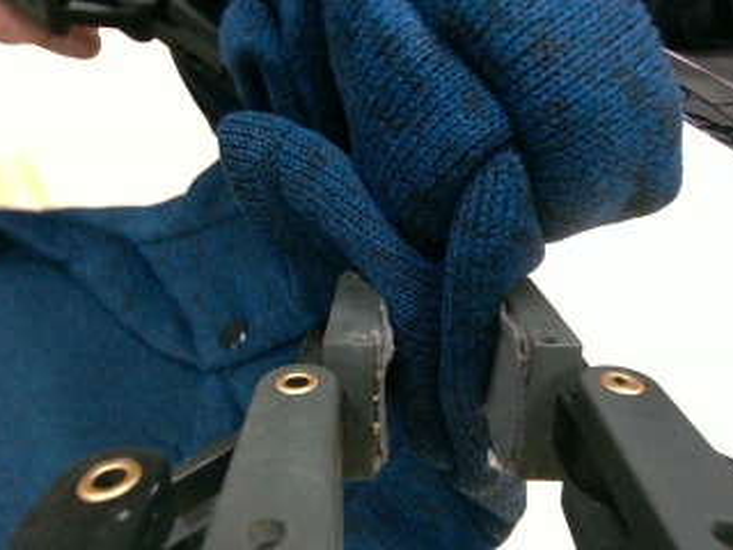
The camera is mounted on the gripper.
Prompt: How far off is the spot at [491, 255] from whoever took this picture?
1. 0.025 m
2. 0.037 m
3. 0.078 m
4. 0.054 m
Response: 3

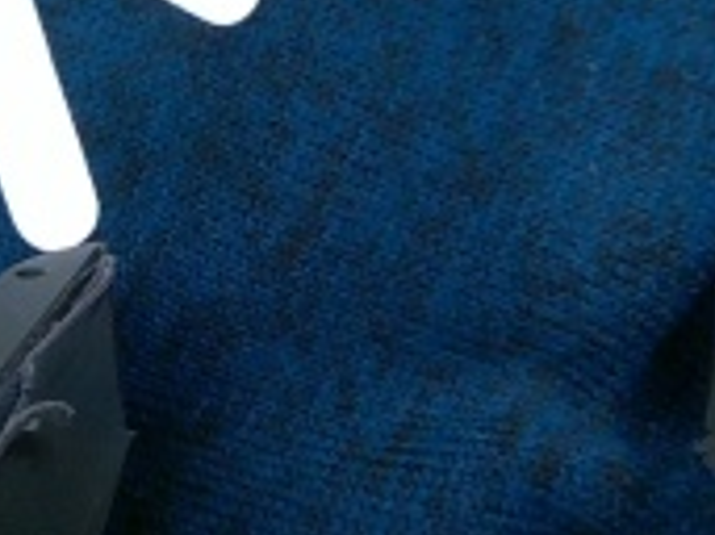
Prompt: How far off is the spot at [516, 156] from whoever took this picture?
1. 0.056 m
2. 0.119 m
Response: 2

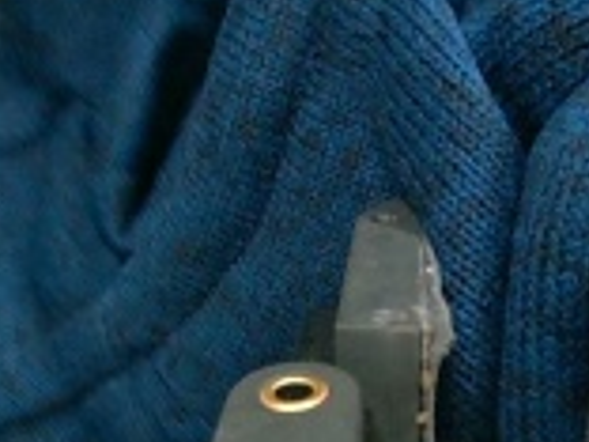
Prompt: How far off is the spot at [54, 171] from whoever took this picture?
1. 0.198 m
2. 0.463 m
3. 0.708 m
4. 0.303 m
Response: 1

